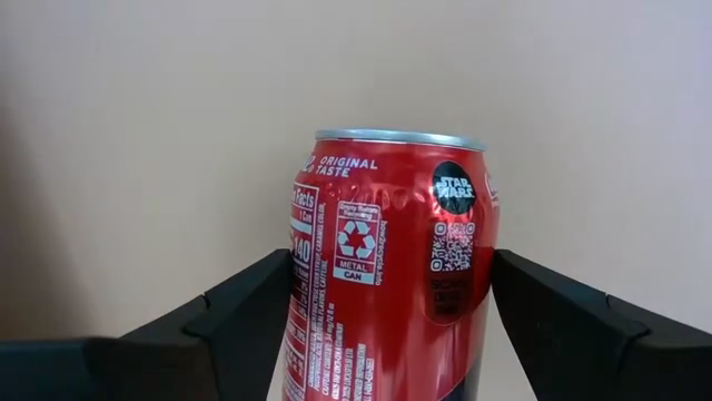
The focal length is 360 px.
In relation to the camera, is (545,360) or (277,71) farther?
(277,71)

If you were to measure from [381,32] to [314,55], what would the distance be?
2.4 cm

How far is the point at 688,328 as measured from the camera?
0.203 ft

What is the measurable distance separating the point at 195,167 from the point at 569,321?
0.396ft

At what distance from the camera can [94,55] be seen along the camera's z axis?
0.391ft

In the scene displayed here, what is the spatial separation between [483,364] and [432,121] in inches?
3.85

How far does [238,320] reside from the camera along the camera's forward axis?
0.228ft

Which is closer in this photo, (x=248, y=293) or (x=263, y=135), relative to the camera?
(x=248, y=293)

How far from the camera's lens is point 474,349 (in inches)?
3.73

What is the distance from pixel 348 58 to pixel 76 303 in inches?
5.37

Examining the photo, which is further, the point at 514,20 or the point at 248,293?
the point at 514,20

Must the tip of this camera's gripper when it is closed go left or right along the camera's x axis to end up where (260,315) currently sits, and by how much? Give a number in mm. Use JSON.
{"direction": "left", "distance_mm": 32}

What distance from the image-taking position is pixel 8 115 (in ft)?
0.400

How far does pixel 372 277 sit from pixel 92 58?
119 millimetres

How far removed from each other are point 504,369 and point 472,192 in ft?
0.310

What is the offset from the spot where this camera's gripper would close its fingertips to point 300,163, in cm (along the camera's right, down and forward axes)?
(-3.1, -3.3, 1.9)

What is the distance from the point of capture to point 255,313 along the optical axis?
3.03 inches

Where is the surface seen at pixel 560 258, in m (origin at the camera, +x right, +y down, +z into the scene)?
(0.077, 0.021, 0.137)

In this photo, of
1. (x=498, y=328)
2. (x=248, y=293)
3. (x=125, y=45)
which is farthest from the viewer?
(x=498, y=328)

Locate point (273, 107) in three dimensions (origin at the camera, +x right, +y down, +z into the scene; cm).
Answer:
(-3.0, -3.3, 12.5)

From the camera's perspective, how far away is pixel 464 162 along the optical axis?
0.088m

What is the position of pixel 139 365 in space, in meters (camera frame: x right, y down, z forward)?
(-0.027, 0.020, 0.043)

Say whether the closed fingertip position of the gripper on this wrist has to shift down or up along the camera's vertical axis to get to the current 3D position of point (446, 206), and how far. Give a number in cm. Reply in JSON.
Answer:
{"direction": "up", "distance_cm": 1.8}

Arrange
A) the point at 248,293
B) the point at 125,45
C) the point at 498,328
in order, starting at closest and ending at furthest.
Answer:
the point at 248,293
the point at 125,45
the point at 498,328

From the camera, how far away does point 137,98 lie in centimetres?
12.3

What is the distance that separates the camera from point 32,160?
0.125 m

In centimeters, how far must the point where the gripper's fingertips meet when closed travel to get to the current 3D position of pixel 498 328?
6.2
